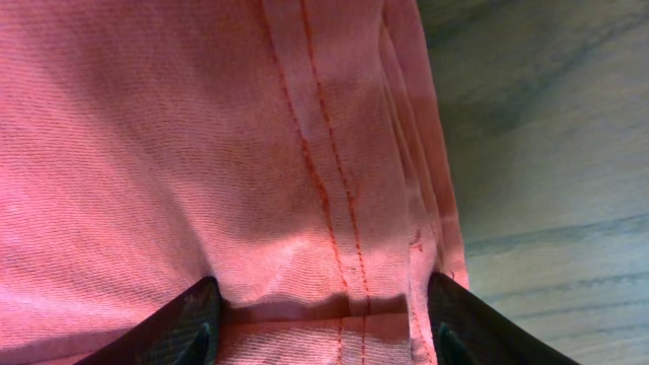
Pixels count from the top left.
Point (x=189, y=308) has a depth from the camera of 7.4 centimeters.
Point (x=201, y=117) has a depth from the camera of 6.8 centimeters.
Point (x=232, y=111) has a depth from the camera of 6.8 centimeters.
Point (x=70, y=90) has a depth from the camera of 6.3 centimeters.
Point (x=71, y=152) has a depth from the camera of 7.2 centimeters.
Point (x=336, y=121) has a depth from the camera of 6.9 centimeters.
